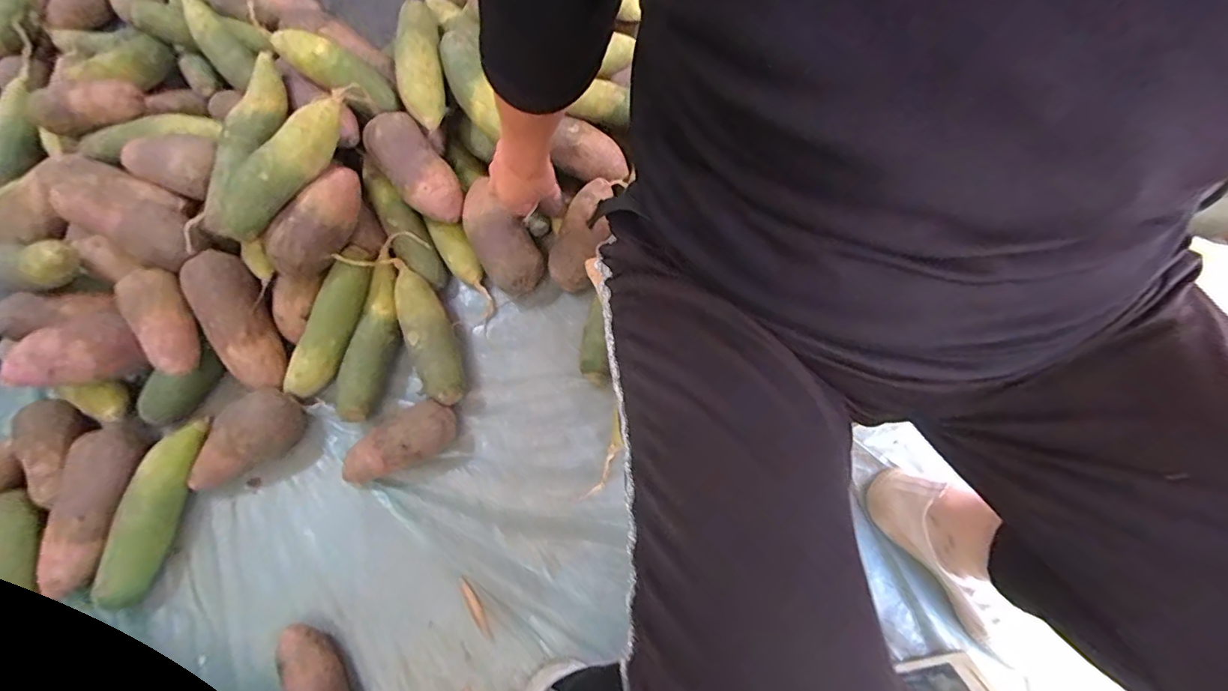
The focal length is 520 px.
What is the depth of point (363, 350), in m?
0.64
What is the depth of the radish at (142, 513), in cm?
60.2
